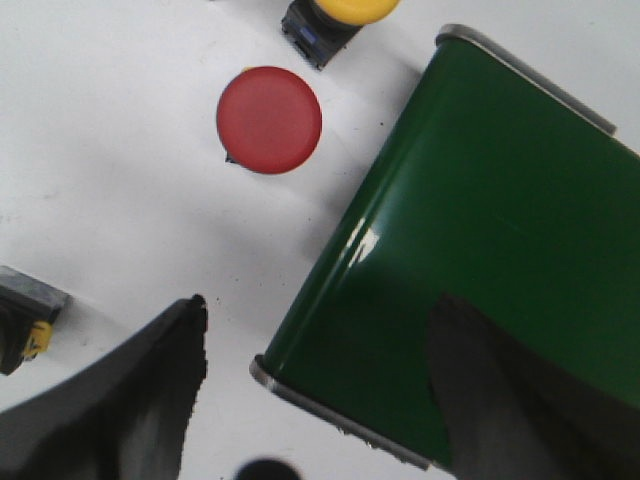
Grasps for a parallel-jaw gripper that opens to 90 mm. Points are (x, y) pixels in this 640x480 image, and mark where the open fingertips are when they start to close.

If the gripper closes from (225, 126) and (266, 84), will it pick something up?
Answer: No

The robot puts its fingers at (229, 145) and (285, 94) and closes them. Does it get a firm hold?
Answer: No

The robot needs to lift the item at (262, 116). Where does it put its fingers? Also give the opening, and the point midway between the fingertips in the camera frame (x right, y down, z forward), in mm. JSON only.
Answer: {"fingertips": [[194, 103], [334, 153]], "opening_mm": 62, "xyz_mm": [-23, -37, 208]}

